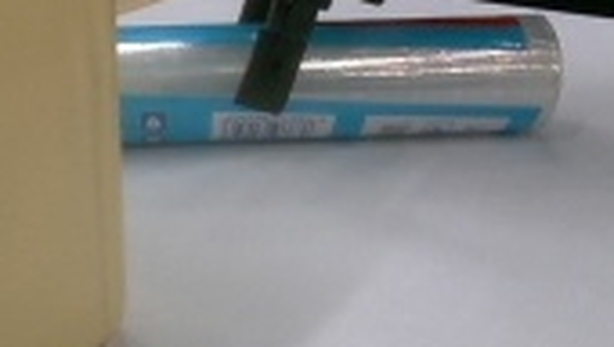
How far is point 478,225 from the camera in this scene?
1.139 ft

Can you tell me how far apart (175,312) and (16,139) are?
10.8 centimetres

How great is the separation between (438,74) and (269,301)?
16.2cm

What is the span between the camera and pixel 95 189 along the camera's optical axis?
0.752ft

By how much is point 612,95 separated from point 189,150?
26.0cm

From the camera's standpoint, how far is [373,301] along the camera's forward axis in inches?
11.65

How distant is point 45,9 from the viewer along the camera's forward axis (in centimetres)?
19.0

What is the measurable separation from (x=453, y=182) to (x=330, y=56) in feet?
0.28

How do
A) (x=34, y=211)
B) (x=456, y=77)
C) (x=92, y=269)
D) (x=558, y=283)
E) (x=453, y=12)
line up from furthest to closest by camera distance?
1. (x=453, y=12)
2. (x=456, y=77)
3. (x=558, y=283)
4. (x=92, y=269)
5. (x=34, y=211)

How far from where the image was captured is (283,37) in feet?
1.17

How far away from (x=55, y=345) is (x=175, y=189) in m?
0.13

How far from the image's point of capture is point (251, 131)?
1.295ft

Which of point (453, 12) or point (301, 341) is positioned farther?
point (453, 12)

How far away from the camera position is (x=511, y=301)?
0.30 metres

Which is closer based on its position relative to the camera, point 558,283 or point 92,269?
point 92,269

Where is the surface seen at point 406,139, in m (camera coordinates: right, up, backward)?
(0.051, 0.018, -0.420)

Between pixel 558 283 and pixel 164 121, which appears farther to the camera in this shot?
pixel 164 121

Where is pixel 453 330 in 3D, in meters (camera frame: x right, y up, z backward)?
(0.051, -0.055, -0.284)

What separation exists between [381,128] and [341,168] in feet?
0.12

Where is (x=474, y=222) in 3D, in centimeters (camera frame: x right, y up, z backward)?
(7.2, -2.1, -35.1)

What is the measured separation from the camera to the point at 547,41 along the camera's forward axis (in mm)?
409

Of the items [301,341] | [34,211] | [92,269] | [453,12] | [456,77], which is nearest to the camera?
[34,211]

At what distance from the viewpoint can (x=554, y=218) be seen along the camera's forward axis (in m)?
0.36
